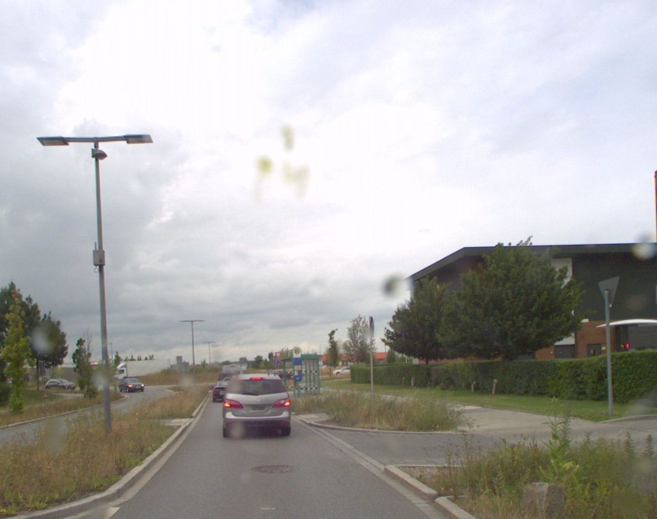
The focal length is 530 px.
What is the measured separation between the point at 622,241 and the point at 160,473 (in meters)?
40.6

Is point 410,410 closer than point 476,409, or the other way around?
point 410,410

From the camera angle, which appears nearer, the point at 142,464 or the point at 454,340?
the point at 142,464

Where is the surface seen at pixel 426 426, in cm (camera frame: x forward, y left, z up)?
(1324, -245, -417)

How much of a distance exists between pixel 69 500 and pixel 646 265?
45.5 metres

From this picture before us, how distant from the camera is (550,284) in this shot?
884 inches

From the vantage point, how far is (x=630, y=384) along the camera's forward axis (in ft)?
52.0

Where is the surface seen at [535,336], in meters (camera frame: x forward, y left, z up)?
(21.47, -7.93, -3.07)

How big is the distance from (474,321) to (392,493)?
1704 cm

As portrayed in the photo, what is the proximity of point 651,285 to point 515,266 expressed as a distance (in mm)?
24815

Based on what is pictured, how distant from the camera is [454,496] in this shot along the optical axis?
5.65 m

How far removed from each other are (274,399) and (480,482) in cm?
664

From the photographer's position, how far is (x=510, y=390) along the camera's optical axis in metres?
22.3

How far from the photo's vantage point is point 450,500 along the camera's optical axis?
5.47m

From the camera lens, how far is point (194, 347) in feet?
175

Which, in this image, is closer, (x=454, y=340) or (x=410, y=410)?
(x=410, y=410)

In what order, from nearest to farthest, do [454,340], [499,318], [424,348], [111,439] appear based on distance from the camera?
1. [111,439]
2. [499,318]
3. [454,340]
4. [424,348]

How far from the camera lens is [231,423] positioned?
39.6ft

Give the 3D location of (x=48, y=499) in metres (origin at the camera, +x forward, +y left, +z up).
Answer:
(5.28, 3.13, -2.59)

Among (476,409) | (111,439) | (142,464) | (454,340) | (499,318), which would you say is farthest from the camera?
(454,340)

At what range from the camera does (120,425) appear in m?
13.3

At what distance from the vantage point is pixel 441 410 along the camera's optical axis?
13481 mm

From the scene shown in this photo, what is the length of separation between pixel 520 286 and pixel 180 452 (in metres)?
16.6
